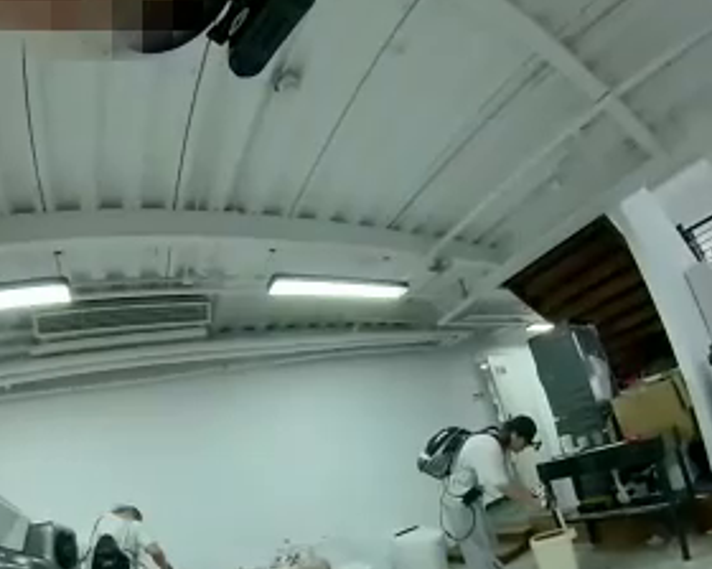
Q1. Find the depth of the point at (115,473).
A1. 9.2ft.

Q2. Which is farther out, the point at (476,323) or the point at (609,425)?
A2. The point at (476,323).

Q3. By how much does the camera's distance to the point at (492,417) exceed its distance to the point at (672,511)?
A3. 9.5ft.

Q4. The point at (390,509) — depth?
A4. 11.5ft.

